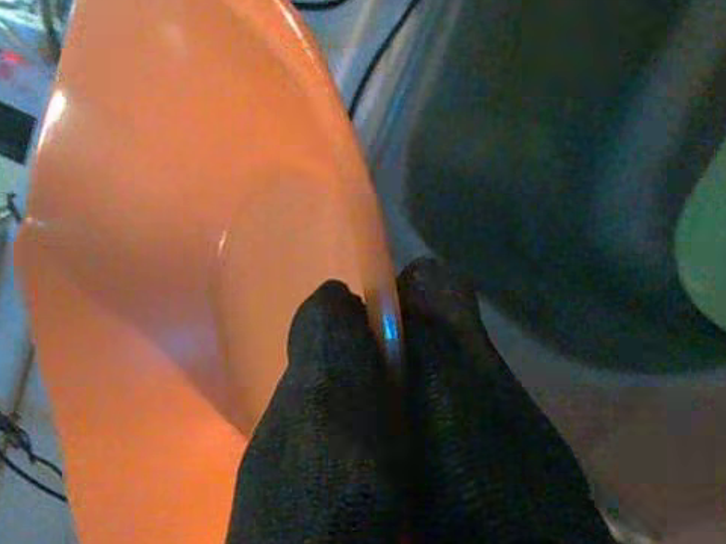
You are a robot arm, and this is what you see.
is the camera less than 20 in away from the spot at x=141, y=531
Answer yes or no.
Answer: Yes.
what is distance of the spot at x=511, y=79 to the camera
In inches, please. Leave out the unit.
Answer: 16.1
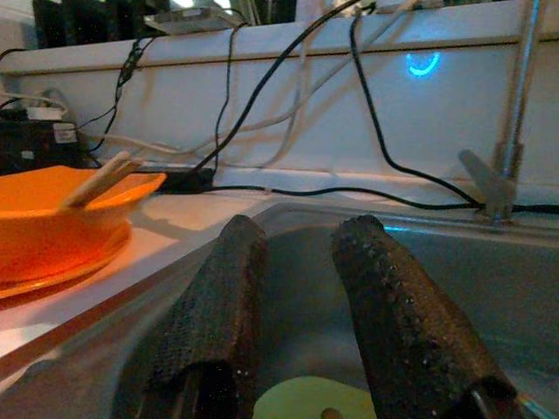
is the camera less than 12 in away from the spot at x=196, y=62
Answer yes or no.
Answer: No.
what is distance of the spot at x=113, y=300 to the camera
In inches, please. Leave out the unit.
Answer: 9.3
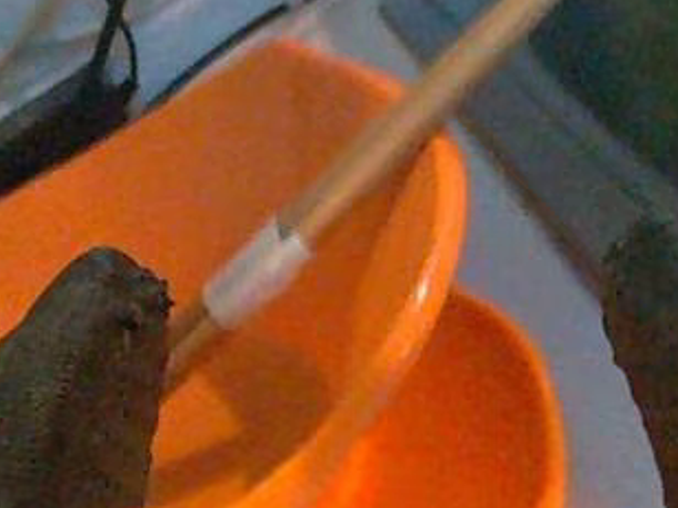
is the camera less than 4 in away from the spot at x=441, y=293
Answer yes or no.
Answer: No.
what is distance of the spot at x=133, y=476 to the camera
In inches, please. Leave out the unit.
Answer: 3.5
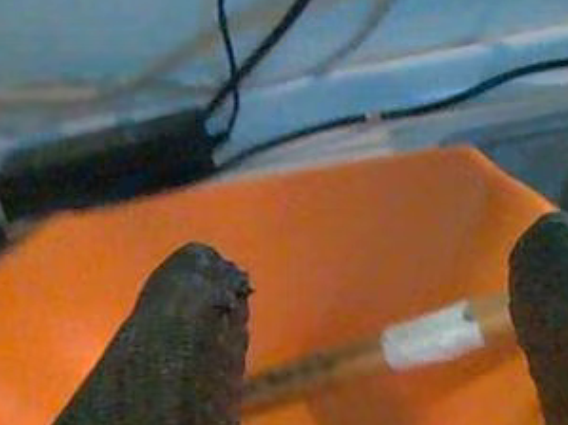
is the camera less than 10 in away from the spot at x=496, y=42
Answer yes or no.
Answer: No.
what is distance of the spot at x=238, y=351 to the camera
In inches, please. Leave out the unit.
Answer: 3.6
